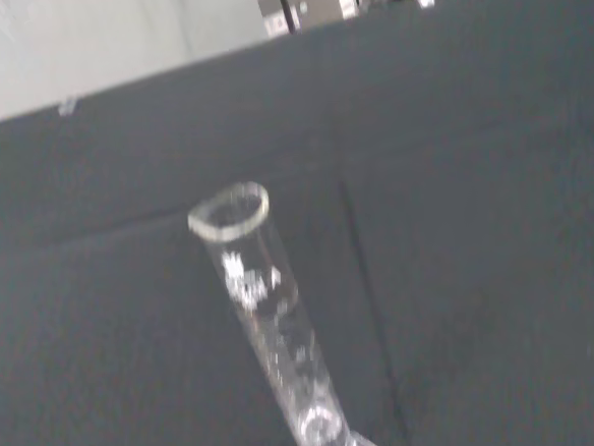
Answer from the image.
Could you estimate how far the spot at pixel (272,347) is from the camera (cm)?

25.8 cm.

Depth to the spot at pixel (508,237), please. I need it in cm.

Roughly 45.8 cm from the viewpoint.

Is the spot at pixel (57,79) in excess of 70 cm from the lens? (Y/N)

Y

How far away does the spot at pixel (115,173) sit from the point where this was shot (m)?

Its depth is about 0.683 m.

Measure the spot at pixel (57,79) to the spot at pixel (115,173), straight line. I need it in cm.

They're about 113.9 cm apart.

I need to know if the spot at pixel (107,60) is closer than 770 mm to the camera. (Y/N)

N

